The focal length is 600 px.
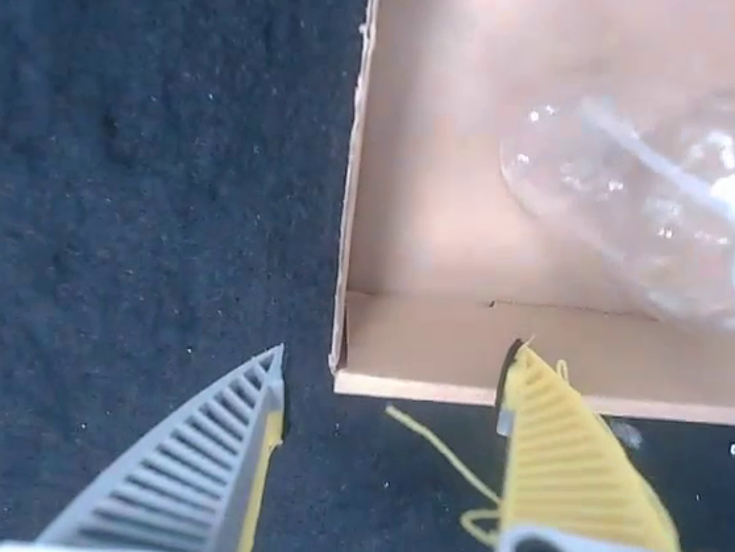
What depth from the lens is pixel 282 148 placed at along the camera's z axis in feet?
0.594

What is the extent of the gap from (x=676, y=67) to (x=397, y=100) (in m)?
0.080

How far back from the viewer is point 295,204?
18.7 centimetres

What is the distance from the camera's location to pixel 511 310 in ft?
0.633

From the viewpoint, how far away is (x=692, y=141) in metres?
0.179

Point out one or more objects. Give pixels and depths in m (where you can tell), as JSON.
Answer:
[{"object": "bottle", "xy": [648, 219], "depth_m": 0.187}, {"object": "box wall", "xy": [357, 232]}]

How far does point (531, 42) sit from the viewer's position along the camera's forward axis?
0.171 m

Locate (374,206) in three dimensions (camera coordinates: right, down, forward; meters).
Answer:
(0.002, -0.022, 0.186)

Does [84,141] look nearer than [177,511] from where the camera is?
No

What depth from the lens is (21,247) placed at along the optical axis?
7.48 inches

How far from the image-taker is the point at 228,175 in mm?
183

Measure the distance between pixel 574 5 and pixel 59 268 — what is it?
17.5 cm

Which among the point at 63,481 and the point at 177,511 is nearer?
the point at 177,511

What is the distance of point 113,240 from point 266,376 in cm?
10.0

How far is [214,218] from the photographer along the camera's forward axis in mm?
188

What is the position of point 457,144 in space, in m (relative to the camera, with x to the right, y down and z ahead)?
(0.027, -0.039, 0.180)
